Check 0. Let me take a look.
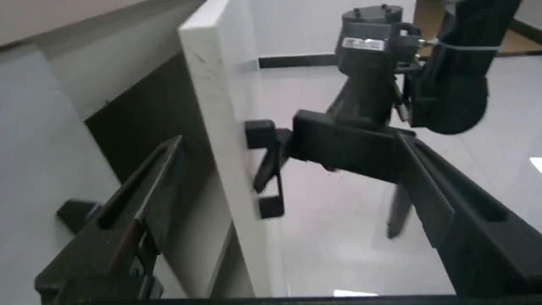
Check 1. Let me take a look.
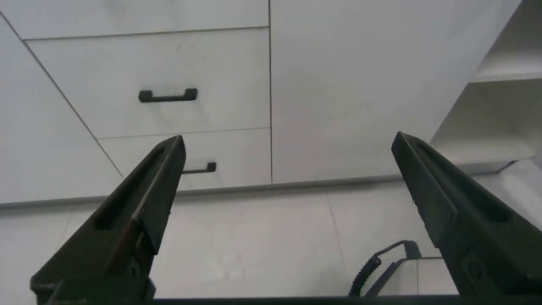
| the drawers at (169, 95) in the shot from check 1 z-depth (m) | 0.515 |
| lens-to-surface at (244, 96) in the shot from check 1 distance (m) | 0.529 |
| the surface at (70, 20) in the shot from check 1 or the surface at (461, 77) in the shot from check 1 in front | surface at (70, 20) in the shot from check 1 |
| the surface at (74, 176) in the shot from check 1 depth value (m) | 0.682 |
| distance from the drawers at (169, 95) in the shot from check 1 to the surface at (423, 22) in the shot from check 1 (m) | 0.454 |
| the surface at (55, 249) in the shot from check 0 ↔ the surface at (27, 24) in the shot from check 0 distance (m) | 0.129 |
